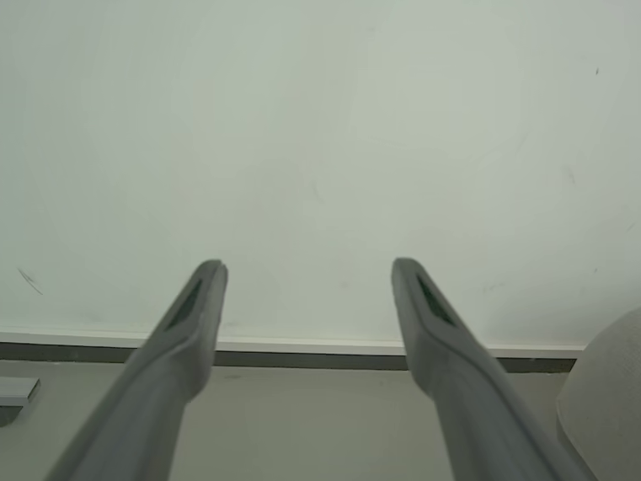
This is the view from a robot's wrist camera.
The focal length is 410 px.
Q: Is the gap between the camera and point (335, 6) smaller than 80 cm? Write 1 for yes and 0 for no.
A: 1
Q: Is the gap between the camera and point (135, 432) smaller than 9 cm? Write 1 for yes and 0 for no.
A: 1
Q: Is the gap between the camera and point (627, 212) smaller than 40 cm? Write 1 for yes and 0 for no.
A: 0
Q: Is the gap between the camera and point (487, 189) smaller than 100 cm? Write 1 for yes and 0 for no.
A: 1
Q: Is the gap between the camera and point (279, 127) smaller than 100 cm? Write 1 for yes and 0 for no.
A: 1
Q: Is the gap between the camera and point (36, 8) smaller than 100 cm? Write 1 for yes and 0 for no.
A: 1
